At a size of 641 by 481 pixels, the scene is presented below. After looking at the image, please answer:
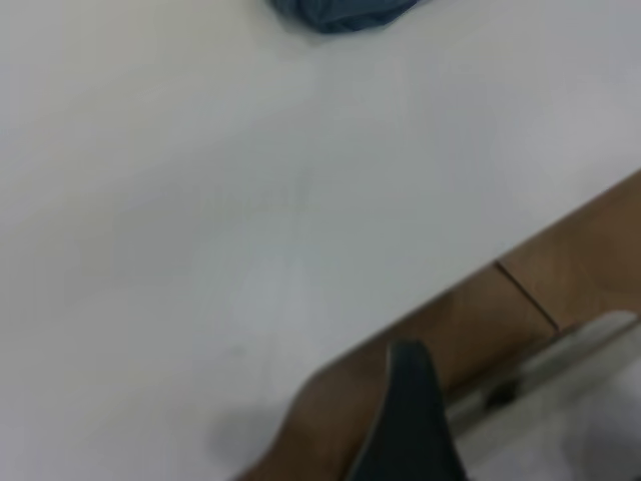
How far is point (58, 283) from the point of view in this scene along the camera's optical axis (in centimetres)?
37.9

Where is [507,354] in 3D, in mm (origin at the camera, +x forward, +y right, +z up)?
(401, 117, -69)

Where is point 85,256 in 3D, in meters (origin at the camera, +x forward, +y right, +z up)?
(0.384, -0.150, -0.005)

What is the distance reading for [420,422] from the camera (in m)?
0.093

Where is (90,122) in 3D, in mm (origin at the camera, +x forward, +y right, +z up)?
(401, -153, 81)

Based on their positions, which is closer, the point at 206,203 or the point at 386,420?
the point at 386,420

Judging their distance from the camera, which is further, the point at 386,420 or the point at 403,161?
the point at 403,161

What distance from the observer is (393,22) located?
1.447ft

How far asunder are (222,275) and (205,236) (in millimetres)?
27

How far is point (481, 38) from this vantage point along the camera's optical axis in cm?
44.8

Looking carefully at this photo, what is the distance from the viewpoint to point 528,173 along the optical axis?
0.431 metres

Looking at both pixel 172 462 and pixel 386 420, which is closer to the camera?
pixel 386 420

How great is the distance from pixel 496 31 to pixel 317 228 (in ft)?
0.655

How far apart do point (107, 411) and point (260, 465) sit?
0.097m

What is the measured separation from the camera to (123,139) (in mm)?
401

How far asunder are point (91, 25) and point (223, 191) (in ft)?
0.472

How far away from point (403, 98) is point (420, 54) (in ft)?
0.120

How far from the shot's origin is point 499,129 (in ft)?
1.429

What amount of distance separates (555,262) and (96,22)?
0.348 metres

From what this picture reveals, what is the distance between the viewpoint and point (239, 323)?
0.387 metres

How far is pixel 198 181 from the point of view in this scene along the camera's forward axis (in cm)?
40.2
